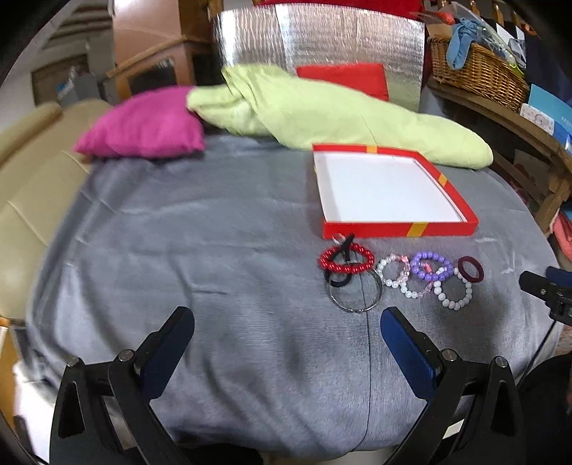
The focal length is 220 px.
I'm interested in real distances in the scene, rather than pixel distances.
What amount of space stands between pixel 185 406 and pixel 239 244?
0.217 meters

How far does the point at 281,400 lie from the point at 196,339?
0.111m

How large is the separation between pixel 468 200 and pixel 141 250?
0.648m

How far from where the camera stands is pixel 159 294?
0.818 feet

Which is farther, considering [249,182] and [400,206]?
[249,182]

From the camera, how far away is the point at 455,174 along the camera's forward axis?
429 mm

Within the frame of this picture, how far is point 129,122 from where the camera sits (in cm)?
40.1

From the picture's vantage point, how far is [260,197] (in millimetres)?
370

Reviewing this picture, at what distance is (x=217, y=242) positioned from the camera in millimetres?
302

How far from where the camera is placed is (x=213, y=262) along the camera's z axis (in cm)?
27.6

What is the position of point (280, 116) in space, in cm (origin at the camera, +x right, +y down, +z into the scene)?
(-1.2, -29.6, 43.9)

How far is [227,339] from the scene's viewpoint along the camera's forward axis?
21.1 cm

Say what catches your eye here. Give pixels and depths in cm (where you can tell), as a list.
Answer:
- beige sofa [25, 186]
- red cushion [343, 77]: 74.7 cm
- dark red bangle [471, 268]
- lime duvet [340, 111]: 43.4 cm
- shallow red box [393, 229]: 27.3 cm
- metal ring [355, 297]

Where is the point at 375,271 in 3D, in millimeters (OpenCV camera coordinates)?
(108, 31, 246)

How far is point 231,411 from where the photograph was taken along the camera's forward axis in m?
0.162

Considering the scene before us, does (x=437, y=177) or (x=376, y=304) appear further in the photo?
(x=437, y=177)

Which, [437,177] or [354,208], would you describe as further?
[437,177]

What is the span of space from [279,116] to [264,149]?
109mm
